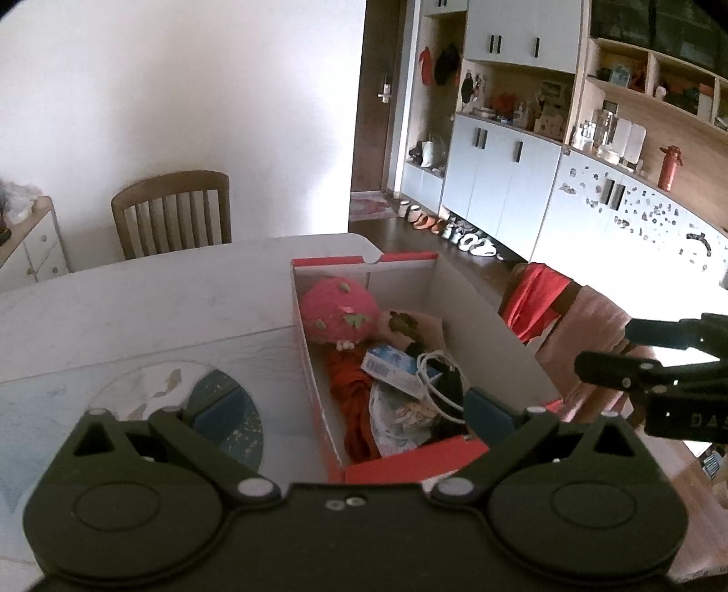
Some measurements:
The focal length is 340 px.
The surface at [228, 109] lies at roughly 40 inches from the camera.
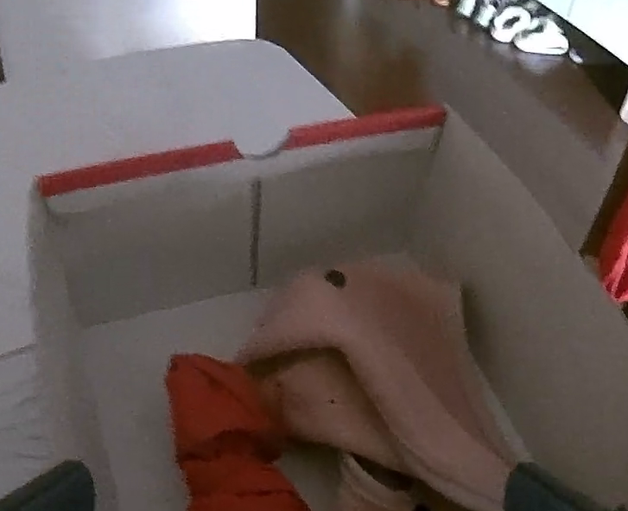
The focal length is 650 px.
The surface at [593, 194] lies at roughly 65 inches from the camera.
